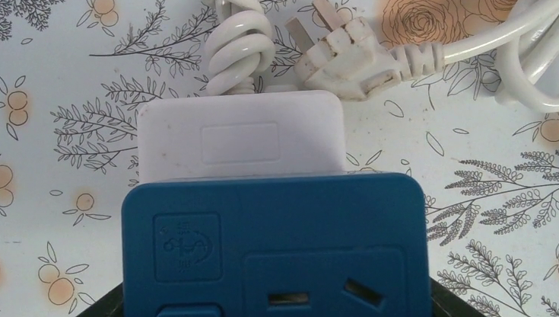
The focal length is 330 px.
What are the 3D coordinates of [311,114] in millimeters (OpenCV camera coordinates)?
(8, -11, 85)

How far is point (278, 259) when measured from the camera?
6.1cm

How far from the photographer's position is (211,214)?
0.062 m

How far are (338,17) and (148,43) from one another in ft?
0.289

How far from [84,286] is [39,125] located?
7.8 centimetres

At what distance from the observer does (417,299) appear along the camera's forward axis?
2.44 inches

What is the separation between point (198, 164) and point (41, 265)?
0.122 meters

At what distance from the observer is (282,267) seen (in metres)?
0.061

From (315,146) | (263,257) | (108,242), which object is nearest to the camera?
(263,257)

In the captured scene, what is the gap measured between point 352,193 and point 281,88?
9.8 centimetres

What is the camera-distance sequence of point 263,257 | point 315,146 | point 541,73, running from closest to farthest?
point 263,257, point 315,146, point 541,73

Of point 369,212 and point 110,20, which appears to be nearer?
point 369,212

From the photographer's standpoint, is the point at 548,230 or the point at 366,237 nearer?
the point at 366,237

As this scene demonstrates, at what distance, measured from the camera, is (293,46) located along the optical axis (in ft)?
0.505

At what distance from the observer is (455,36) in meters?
0.154

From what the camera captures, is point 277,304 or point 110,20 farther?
point 110,20

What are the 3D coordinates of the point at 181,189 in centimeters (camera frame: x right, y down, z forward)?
(-1.9, 0.6, 6.3)

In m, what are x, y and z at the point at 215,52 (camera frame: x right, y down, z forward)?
(-0.026, -0.043, 0.132)

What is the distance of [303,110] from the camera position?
8.5 cm

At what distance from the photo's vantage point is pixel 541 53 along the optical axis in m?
0.123

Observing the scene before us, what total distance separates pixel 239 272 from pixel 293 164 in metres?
0.031

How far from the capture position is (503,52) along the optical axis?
127 millimetres
